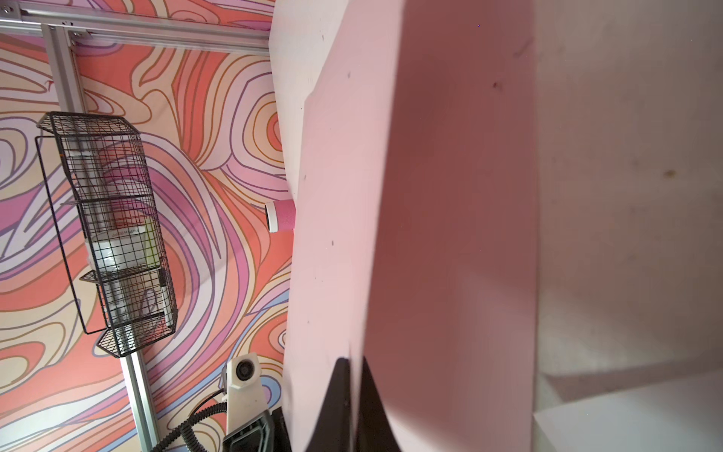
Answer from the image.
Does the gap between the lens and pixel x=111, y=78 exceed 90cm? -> Nope.
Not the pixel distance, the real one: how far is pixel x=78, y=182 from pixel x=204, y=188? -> 20.5cm.
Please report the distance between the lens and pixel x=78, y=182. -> 47.4cm.
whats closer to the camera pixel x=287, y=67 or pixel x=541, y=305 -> Pixel x=541, y=305.
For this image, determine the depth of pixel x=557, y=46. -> 8.0cm.
